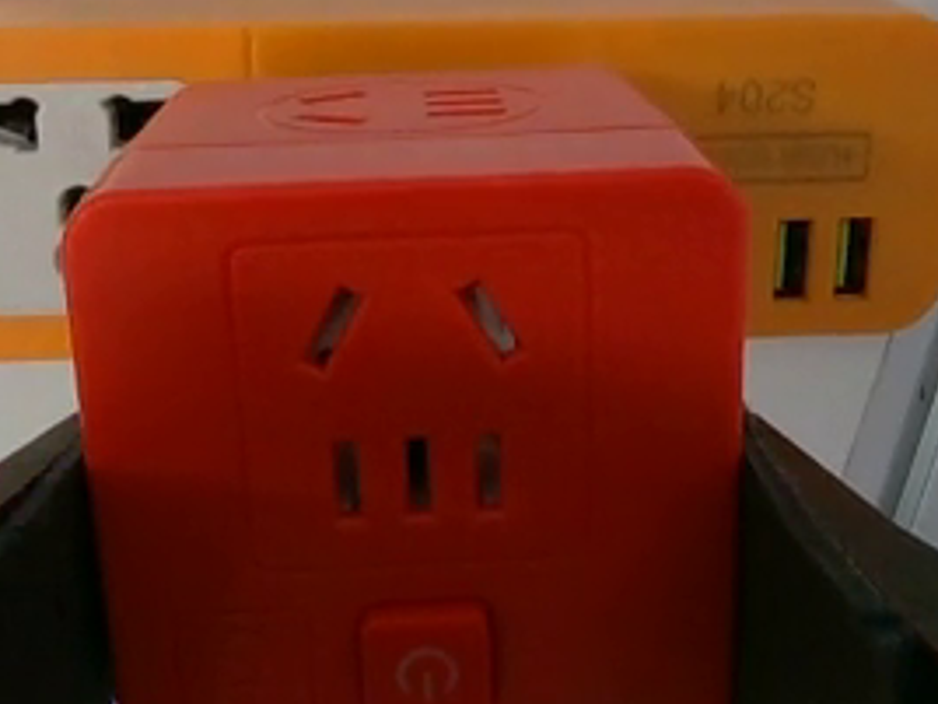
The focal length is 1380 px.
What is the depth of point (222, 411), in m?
0.12
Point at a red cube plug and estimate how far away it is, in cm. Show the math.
Location: (411, 323)
Edges: (85, 440), (741, 403)
Apparent span = sqrt((741 - 85)**2 + (440 - 403)**2) = 657 px
Actual span ~ 5.7 cm
Depth = focal length * actual span / apparent span = 1380 * 5.7 / 657 = 12.0 cm
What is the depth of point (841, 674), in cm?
9.2
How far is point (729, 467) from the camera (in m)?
0.12
